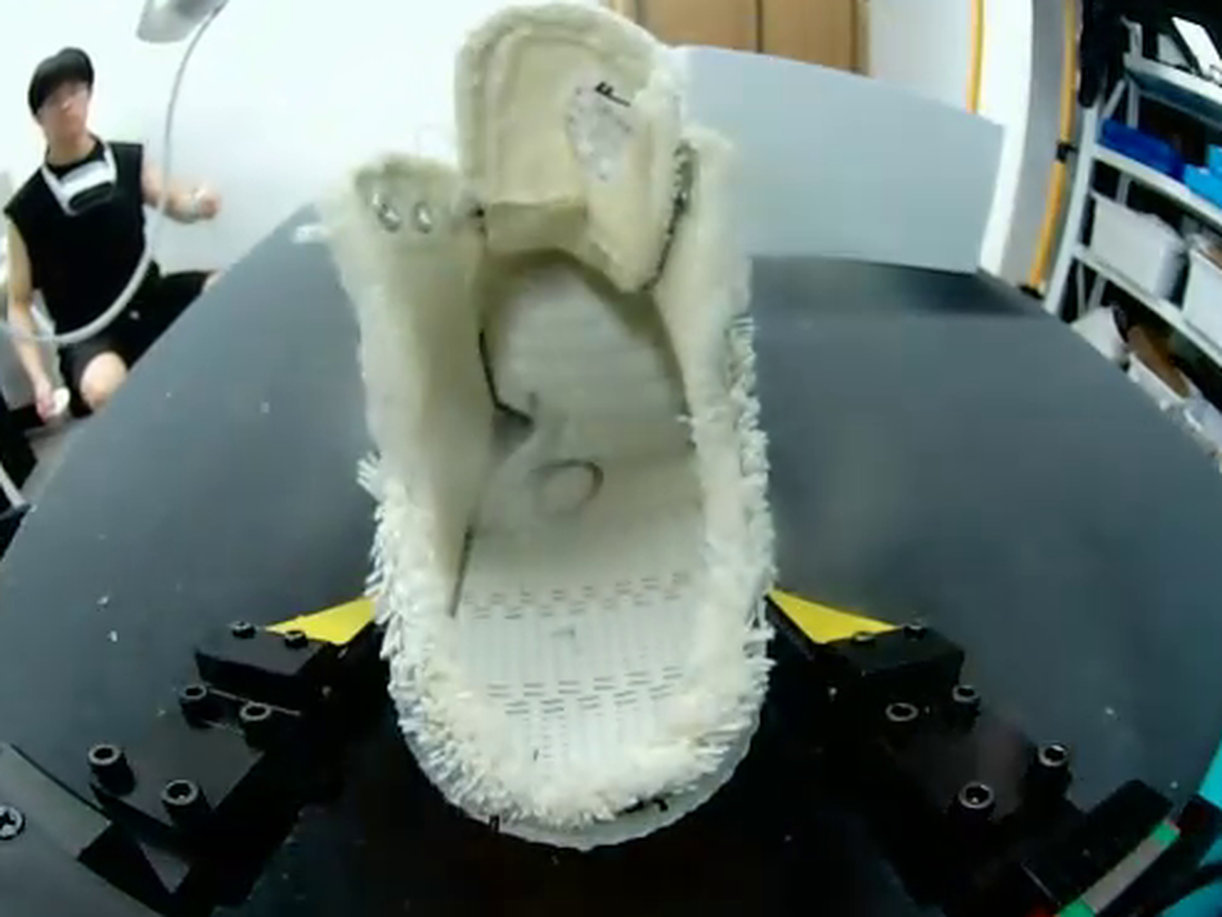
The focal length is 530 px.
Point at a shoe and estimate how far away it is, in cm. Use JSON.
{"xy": [547, 287], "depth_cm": 16.0}
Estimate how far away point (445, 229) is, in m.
0.145
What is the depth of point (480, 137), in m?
0.137
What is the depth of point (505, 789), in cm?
5.7
